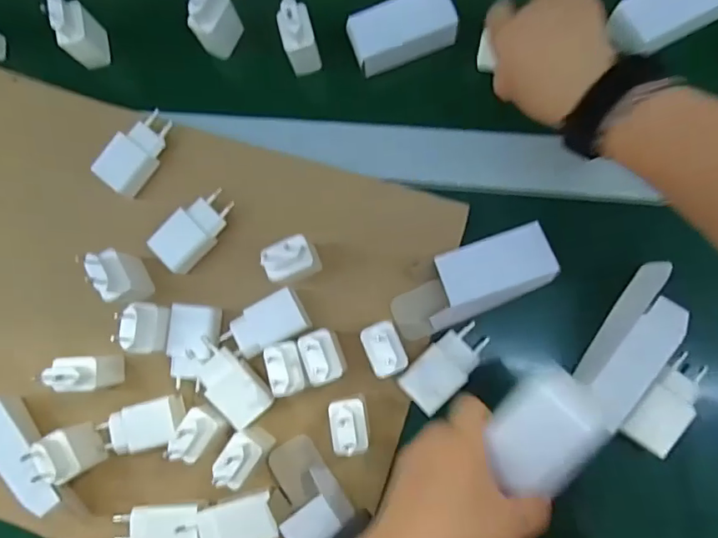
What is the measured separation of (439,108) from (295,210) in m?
0.874

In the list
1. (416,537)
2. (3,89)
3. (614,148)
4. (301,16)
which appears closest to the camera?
(416,537)

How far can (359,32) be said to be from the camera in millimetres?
474

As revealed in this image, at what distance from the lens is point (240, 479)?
1.296 ft

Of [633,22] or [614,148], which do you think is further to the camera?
[633,22]

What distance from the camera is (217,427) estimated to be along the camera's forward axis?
403 mm

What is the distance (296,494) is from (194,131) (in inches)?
13.19

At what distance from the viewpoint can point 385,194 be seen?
0.483 meters

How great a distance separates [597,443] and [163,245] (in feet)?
1.190

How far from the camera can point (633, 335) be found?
38.8 centimetres

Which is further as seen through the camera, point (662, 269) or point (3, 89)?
point (3, 89)

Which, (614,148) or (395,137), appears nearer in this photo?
(614,148)

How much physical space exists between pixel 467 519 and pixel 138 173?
39.1cm

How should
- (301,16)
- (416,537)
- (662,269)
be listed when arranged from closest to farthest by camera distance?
(416,537)
(662,269)
(301,16)

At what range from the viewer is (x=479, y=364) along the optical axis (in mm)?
422

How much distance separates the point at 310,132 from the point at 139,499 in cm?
37.1

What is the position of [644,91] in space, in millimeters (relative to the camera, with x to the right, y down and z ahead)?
(161, -100, 297)

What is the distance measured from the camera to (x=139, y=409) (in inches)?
16.97

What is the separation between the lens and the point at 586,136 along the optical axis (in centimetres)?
32.8

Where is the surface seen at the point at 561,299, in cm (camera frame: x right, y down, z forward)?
(17.6, 2.7, 45.0)

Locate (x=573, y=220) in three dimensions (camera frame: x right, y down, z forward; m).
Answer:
(0.179, -0.040, 0.437)

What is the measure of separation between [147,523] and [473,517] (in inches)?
11.19

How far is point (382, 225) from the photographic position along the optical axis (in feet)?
1.600
